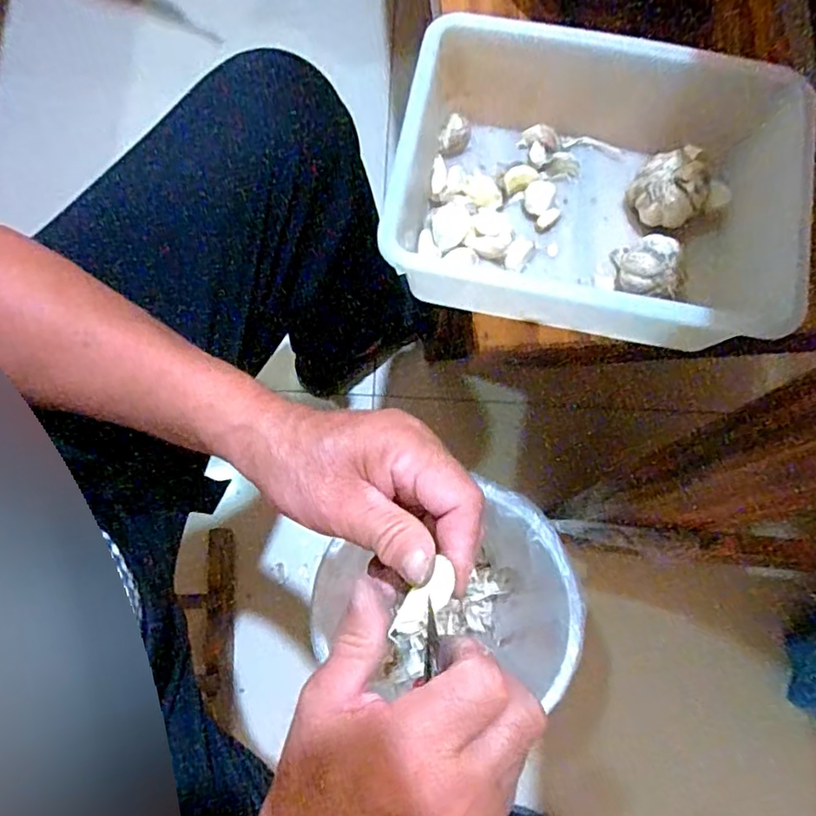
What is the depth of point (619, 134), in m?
0.381
